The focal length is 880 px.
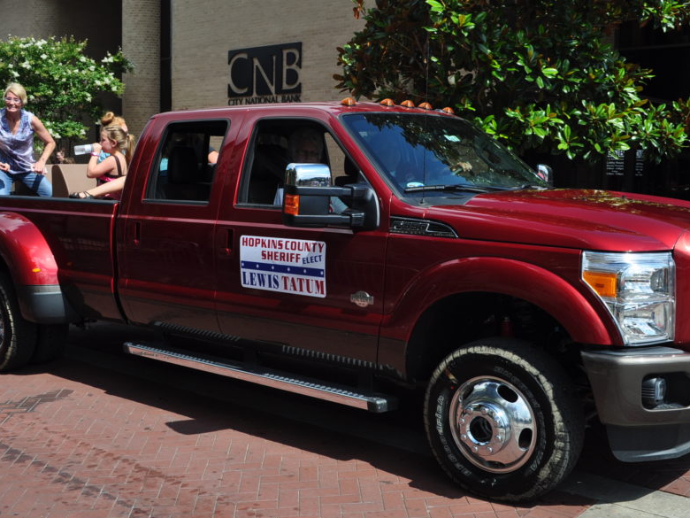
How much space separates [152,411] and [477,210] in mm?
2953

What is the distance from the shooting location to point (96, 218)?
6401 millimetres

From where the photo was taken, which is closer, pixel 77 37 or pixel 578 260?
pixel 578 260

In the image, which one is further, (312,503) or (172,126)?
(172,126)

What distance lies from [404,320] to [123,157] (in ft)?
12.8

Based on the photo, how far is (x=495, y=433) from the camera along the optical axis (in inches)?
174

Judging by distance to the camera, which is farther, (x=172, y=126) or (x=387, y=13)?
(x=387, y=13)

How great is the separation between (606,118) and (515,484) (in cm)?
547

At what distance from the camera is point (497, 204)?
4.72 metres

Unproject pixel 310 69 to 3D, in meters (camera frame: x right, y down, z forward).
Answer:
(-0.81, -4.50, 20.82)

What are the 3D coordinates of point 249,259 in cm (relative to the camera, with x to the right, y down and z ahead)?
(-60, 0, 545)

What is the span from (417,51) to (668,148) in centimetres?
293

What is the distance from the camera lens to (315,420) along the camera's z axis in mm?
6050

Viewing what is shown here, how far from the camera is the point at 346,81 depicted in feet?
33.7

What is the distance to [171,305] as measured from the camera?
5960mm

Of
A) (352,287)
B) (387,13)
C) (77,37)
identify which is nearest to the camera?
(352,287)

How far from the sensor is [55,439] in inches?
219

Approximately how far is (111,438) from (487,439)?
2.49 m

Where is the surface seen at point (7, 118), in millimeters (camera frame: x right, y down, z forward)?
(-3324, -1386, 8673)

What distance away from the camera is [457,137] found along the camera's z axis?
5.73 meters

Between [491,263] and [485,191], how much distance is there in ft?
2.86

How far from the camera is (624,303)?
405cm

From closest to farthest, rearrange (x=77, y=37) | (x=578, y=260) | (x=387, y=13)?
1. (x=578, y=260)
2. (x=387, y=13)
3. (x=77, y=37)
